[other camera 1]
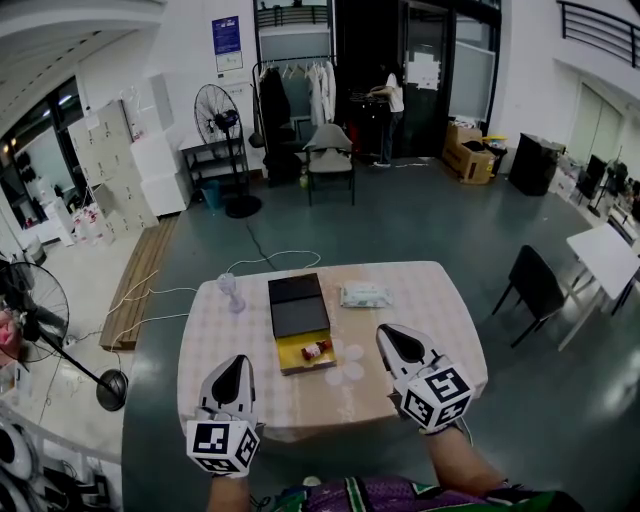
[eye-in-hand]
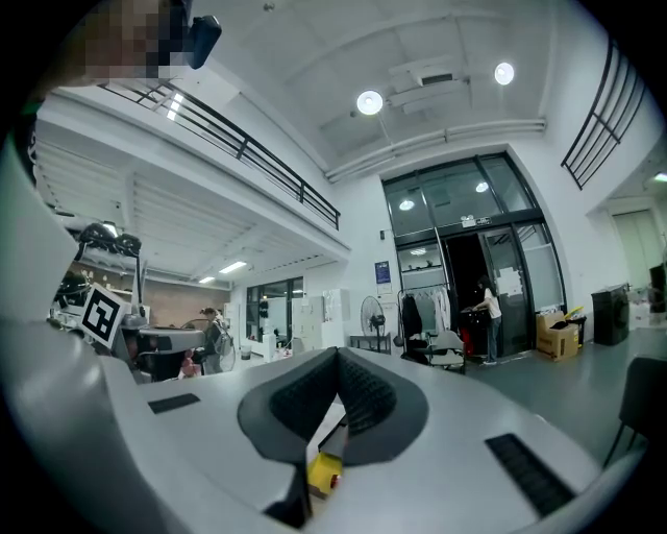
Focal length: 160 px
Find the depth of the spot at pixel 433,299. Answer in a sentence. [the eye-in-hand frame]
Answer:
The spot at pixel 433,299 has a depth from the camera of 8.4ft.
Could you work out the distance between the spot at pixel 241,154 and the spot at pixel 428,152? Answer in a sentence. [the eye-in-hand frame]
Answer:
Taking depth into account, the spot at pixel 241,154 and the spot at pixel 428,152 are 13.8ft apart.
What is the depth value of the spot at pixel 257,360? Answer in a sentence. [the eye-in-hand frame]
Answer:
The distance from the camera to the spot at pixel 257,360 comes out to 13.4ft.
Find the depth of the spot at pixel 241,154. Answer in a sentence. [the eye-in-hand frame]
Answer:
Looking through the camera, the spot at pixel 241,154 is about 5.7ft away.
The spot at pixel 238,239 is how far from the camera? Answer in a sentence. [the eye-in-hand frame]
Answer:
Measured from the camera, the spot at pixel 238,239 is 8.9ft away.
